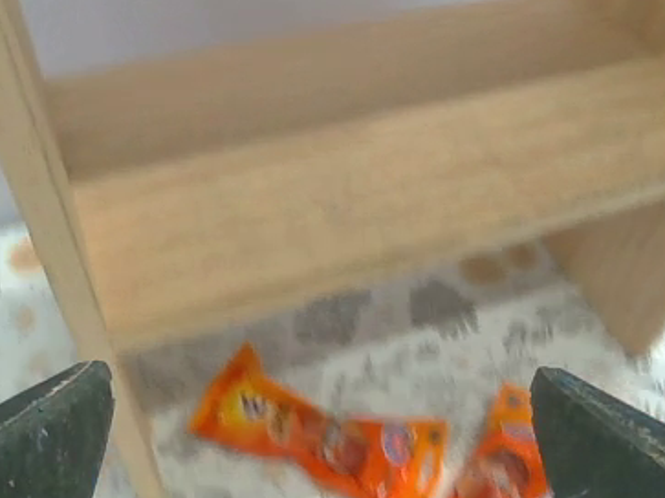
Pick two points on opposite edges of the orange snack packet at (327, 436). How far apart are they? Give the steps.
True size ≈ 16.8 cm
Endpoints: (207, 389), (439, 480)
Size in pixels = √((439 - 207)² + (480 - 389)²) = 249 px
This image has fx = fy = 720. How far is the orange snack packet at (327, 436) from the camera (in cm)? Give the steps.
Distance = focal length · true size / size in pixels = 720 · 16.8 / 249 = 48.6 cm
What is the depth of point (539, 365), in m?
0.563
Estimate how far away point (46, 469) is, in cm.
11.6
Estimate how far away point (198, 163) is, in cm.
37.6
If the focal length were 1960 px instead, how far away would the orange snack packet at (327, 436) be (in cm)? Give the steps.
Distance = focal length · true size / size in pixels = 1960 · 16.8 / 249 = 132.2 cm
